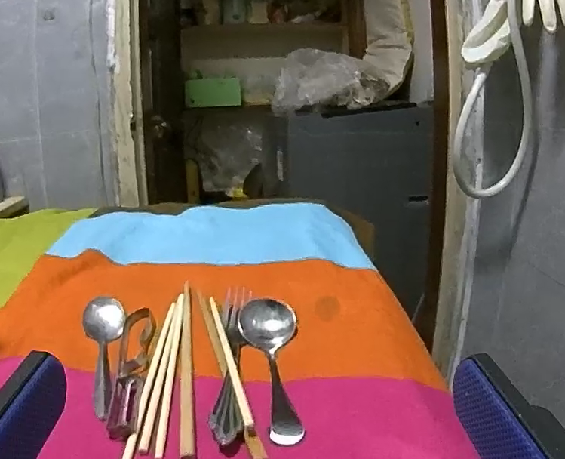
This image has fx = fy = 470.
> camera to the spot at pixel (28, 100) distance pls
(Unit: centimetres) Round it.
Roughly 82 cm
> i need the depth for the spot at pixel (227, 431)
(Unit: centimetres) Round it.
Roughly 22 cm
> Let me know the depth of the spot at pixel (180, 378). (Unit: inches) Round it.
Roughly 11 in
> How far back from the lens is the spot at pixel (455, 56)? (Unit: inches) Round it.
Roughly 35 in
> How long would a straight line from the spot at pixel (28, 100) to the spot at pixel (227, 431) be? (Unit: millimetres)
Roughly 861 mm
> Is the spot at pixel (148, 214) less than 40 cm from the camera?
Nope
